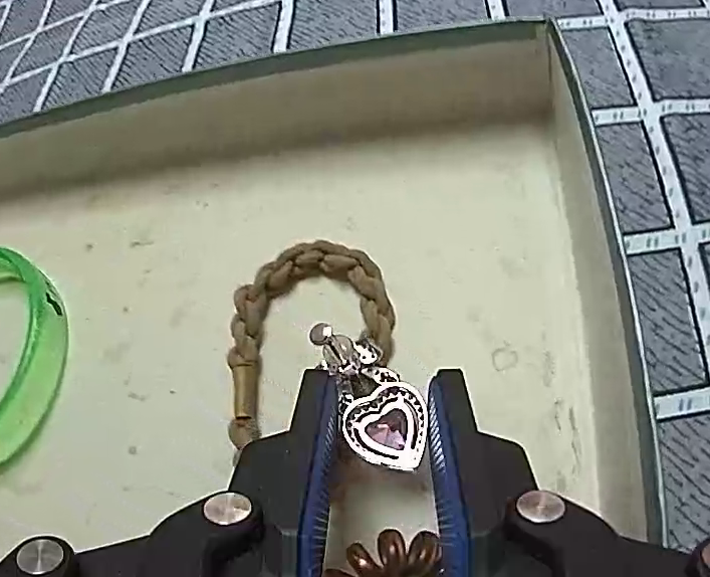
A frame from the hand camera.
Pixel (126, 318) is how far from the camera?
171 mm
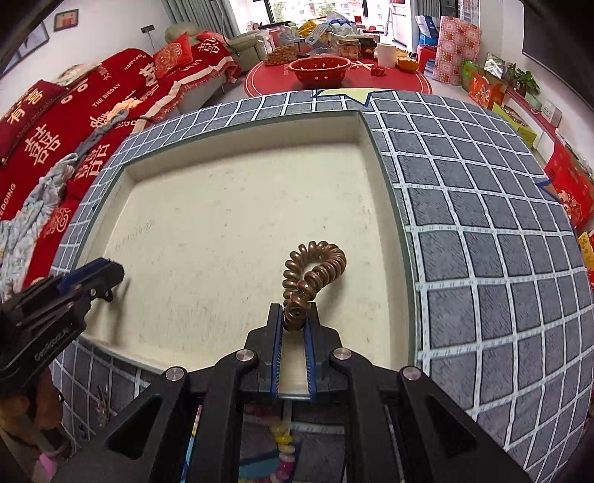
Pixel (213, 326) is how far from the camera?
137 mm
